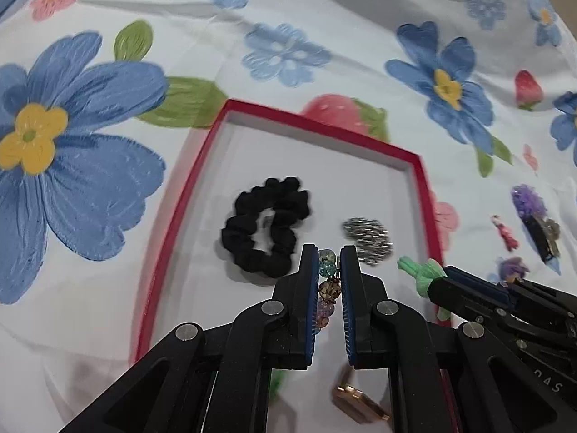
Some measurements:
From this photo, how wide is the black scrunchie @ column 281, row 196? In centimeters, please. 4.5 cm.
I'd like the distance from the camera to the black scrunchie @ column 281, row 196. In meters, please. 0.212 m.
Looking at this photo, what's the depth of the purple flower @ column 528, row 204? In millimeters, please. 396 mm.
